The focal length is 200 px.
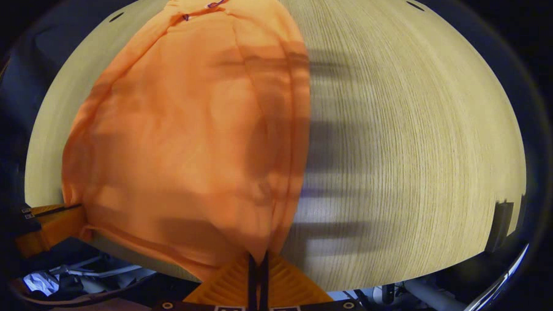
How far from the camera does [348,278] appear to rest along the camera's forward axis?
0.135 meters

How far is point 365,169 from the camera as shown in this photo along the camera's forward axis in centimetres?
15.7

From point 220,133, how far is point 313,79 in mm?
106

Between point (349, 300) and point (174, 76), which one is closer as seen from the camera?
point (349, 300)

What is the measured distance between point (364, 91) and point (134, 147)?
23.3 cm

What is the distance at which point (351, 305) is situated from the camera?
0.193 ft

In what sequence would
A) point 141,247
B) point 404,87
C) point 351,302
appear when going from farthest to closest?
point 404,87 > point 141,247 > point 351,302

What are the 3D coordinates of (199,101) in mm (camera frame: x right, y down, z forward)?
(-67, -56, 159)

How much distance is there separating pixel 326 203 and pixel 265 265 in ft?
0.240

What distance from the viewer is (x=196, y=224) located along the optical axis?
0.136m

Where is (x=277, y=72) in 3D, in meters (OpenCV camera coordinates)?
(0.002, -0.085, 0.163)

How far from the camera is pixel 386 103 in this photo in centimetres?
17.2

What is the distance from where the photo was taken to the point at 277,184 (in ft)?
0.468

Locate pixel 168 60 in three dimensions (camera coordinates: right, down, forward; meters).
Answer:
(-0.117, -0.126, 0.174)

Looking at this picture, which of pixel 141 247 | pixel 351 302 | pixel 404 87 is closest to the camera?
pixel 351 302

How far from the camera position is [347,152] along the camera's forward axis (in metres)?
0.160

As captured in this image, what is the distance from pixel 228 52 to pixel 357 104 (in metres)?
0.139

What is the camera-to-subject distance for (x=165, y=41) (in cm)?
18.4

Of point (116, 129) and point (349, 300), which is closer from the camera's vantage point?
point (349, 300)

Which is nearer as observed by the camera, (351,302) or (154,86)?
(351,302)

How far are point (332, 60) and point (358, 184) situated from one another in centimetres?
14.5

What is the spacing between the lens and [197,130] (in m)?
0.154

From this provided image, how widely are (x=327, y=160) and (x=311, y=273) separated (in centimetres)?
11.0
